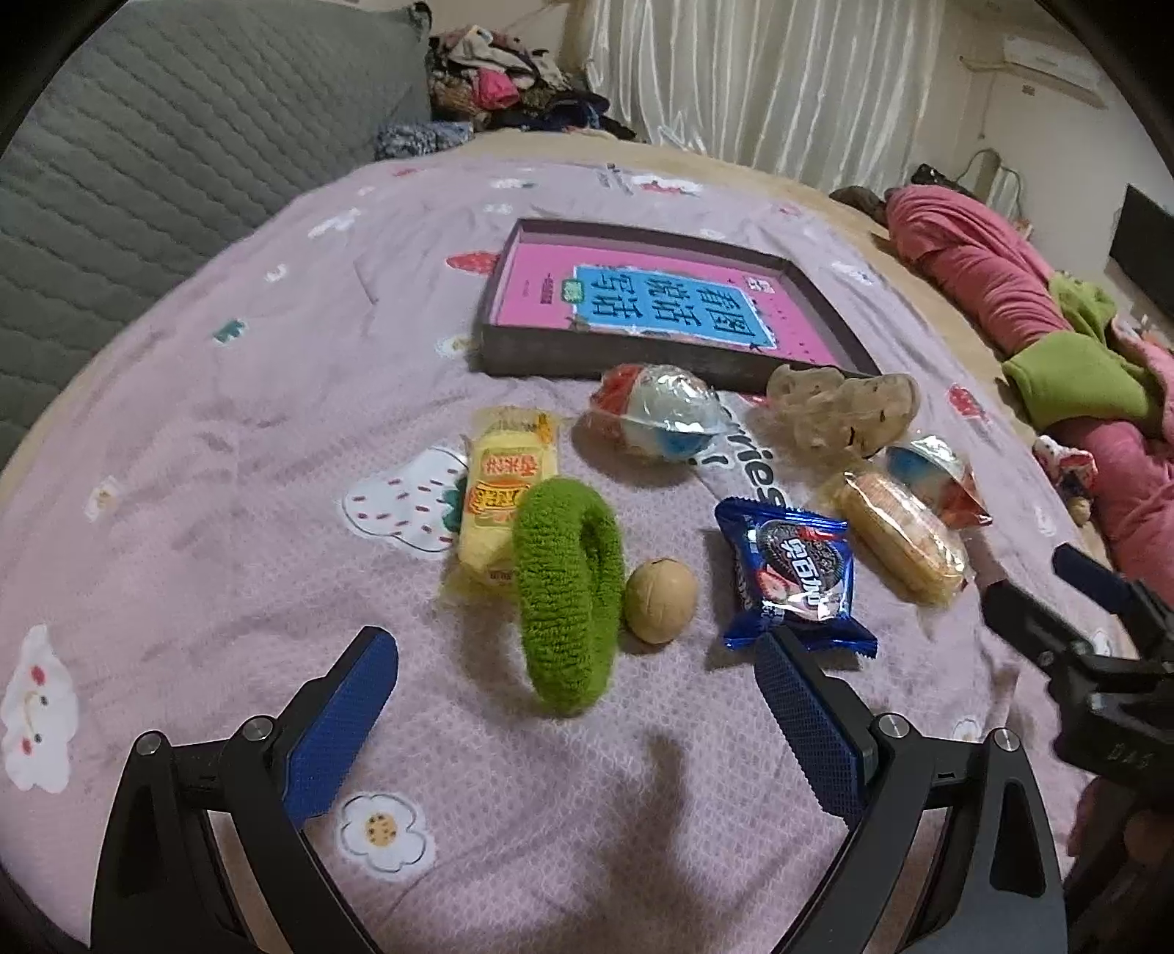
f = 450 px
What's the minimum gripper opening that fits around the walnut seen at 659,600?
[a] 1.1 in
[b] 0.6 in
a

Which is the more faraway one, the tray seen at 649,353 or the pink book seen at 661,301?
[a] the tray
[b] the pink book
b

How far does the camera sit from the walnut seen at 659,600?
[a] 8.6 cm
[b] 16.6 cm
b

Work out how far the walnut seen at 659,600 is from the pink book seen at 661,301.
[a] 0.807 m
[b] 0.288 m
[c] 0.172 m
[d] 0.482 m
b

